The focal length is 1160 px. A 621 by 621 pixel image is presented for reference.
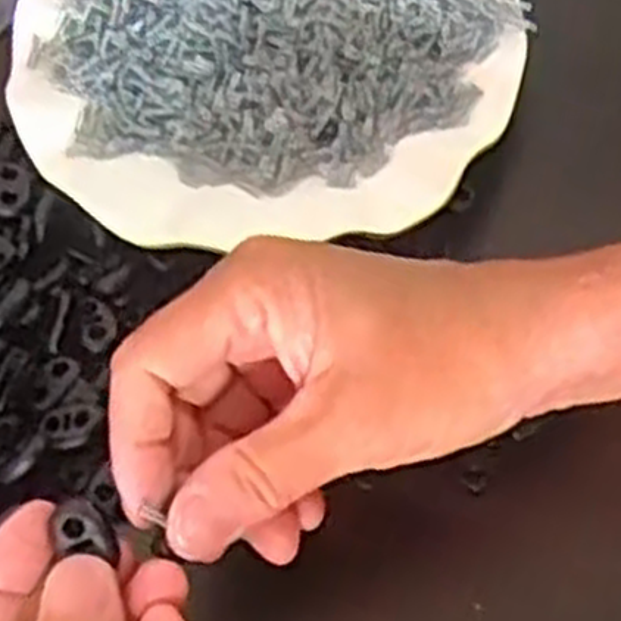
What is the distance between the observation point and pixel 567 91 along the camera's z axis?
0.428 m

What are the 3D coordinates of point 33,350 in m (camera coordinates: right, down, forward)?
(-0.090, 0.013, 0.384)

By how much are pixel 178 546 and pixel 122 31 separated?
219 millimetres

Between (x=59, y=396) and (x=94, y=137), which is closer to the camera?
(x=59, y=396)

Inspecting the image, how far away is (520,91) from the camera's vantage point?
0.413 m

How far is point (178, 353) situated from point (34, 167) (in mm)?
147

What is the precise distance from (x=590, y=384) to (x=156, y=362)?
115mm

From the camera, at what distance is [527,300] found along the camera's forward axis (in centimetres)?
29.7

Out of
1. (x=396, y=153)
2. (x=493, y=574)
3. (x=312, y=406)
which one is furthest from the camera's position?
(x=396, y=153)

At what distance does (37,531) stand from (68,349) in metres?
0.098

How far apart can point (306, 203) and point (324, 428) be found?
13.0 cm

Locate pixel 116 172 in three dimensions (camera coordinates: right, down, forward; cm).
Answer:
(-6.8, -4.9, 41.6)

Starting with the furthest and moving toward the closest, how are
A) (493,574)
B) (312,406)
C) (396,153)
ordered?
1. (396,153)
2. (493,574)
3. (312,406)

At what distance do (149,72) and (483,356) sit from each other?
0.657 ft

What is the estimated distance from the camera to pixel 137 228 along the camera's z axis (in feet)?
1.313

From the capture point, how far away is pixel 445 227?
0.401m

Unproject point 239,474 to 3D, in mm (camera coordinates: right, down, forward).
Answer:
(-18, 42, 295)

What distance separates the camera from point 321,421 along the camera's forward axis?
0.951 ft

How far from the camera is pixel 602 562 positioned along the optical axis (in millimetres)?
352

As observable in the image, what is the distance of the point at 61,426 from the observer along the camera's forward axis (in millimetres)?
371

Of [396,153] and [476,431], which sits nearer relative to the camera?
[476,431]

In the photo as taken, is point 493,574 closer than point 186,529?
No

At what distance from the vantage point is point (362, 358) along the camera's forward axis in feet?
0.955
